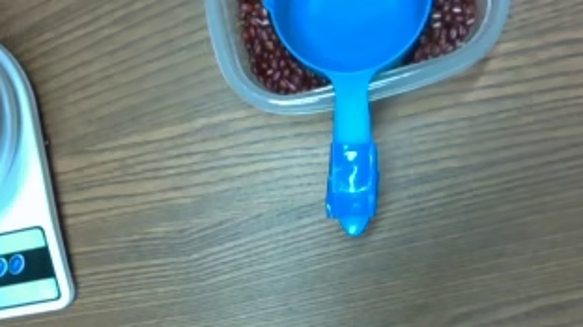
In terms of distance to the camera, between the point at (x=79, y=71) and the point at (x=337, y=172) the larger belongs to the point at (x=79, y=71).
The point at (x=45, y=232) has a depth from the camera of 0.41 m.
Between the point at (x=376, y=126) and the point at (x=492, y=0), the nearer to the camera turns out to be the point at (x=492, y=0).
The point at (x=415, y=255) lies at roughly 0.40 m from the camera.
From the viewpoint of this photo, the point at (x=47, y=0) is 0.44 m away.
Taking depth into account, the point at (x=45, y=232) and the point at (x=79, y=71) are 0.12 m apart.
